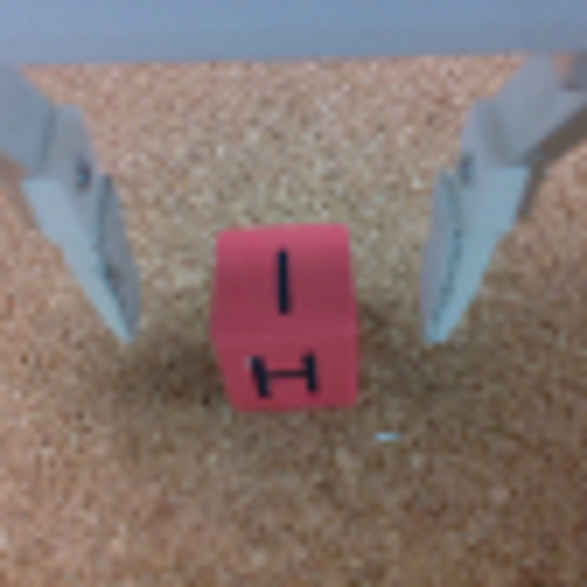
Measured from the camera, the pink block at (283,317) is 0.171 m away.
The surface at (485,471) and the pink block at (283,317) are 0.065 m apart.
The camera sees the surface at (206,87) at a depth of 0.274 m.
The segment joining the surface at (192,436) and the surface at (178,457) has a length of 0.007 m.
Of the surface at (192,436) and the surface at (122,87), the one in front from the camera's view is the surface at (192,436).
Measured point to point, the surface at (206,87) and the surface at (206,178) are 0.047 m apart.
